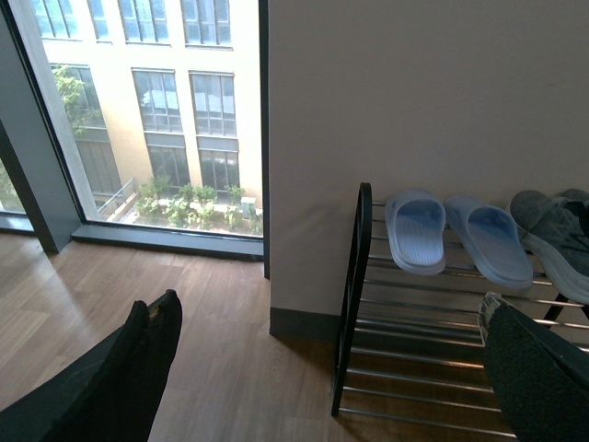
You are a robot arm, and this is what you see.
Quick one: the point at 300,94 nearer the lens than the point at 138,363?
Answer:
nope
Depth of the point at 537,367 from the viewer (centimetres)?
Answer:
7.7 centimetres, roughly.
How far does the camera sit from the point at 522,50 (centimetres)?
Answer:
56.2 centimetres or so.
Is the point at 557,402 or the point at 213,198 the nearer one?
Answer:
The point at 557,402, I think.
